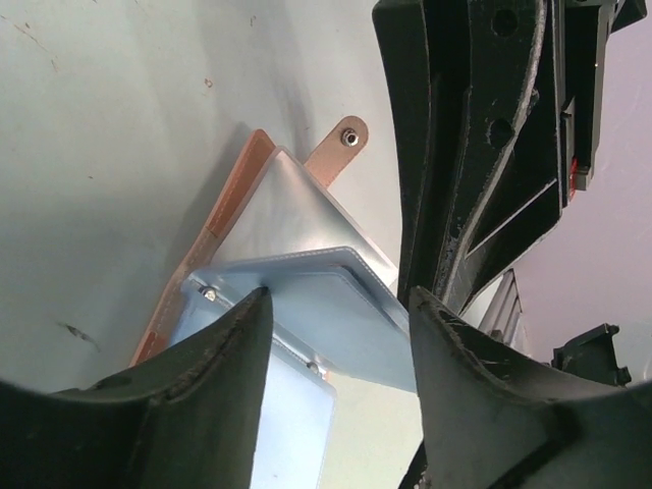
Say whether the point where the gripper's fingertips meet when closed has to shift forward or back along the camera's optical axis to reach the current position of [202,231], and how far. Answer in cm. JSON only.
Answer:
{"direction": "forward", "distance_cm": 2.5}

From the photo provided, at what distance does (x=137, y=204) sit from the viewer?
15.2cm

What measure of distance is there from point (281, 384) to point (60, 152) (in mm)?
123

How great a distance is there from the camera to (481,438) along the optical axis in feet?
0.220

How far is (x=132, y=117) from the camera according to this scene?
157 millimetres

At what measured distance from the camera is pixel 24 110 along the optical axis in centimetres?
12.8

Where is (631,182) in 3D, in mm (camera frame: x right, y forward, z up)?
(439, 606, 89)

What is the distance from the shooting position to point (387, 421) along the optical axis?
10.79 inches

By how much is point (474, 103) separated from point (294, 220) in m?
0.094

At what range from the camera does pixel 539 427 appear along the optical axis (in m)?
0.048

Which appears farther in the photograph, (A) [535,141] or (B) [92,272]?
(A) [535,141]

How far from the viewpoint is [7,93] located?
124mm

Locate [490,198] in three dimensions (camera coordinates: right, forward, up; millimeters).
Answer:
(62, 162, 17)

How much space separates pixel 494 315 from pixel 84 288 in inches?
20.41

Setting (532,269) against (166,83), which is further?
(532,269)

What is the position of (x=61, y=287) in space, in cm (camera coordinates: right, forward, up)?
(-7.5, 12.7, -1.2)

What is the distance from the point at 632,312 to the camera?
25.39 inches

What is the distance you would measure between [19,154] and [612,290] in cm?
75.2

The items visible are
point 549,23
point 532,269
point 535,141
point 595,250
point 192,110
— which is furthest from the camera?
point 532,269

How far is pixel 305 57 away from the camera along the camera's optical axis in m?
0.266

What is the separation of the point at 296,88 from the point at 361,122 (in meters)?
0.043

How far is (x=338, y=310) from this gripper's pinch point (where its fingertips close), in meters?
0.008

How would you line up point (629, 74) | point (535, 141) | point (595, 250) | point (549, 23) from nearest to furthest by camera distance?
point (549, 23) < point (535, 141) < point (629, 74) < point (595, 250)

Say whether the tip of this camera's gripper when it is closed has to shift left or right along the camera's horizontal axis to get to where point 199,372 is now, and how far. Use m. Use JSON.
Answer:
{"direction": "left", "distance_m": 0.028}

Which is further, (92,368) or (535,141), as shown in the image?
(535,141)

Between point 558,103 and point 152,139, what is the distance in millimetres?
145

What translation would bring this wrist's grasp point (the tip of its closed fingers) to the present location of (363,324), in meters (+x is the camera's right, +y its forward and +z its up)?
(0.009, 0.010, -0.011)
